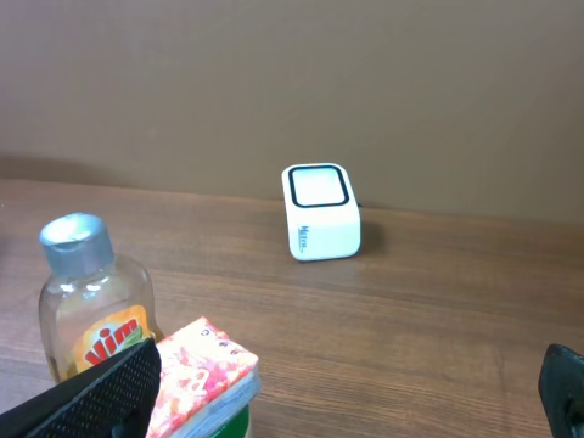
How far forward, along the gripper's axis, is the yellow bottle @ (95,312) from the tips of the jaws, in centimeters? Format: JSON

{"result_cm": 10.3}

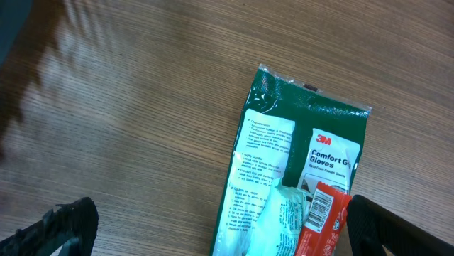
How far forward, along the gripper's axis, is the red tube-like pack @ (327,219) from the tips of the jaws, in centimeters? Format: JSON

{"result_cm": 6.5}

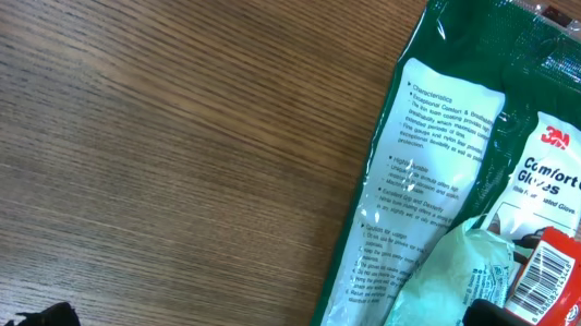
How far forward, along the gripper's axis, is the red tube-like pack @ (564,273) from the tips of the jaws, in centimeters? Format: JSON

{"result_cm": 4.6}

